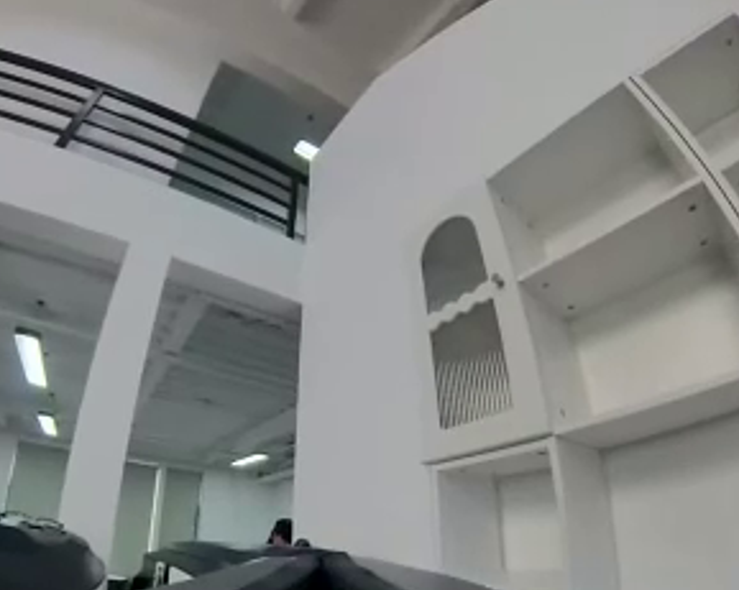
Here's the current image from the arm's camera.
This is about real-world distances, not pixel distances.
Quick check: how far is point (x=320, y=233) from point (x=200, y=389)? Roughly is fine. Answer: 228 centimetres
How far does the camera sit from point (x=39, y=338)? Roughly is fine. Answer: 211 centimetres
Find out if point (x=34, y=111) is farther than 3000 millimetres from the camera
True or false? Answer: false
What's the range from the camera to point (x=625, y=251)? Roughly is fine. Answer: 69 centimetres
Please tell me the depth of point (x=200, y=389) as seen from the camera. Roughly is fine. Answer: 351 centimetres
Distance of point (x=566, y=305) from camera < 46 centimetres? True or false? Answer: false
